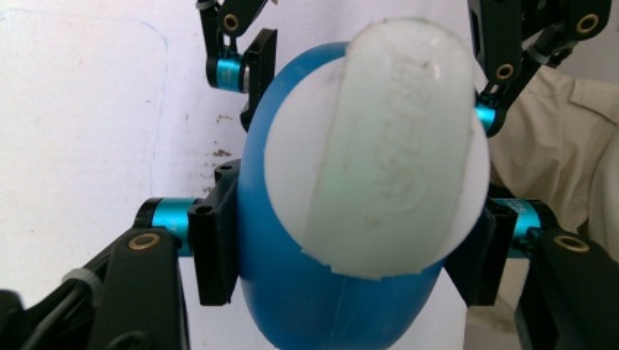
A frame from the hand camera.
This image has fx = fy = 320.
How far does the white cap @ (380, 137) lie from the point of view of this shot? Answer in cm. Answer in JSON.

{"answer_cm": 6.0}

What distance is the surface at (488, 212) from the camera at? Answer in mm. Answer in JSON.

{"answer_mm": 81}

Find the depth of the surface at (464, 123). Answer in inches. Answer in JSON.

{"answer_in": 2.4}

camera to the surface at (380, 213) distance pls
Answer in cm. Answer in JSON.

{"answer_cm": 6.4}

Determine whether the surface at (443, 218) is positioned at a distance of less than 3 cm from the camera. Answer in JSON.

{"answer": false}

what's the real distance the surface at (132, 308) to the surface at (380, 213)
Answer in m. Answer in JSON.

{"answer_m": 0.048}

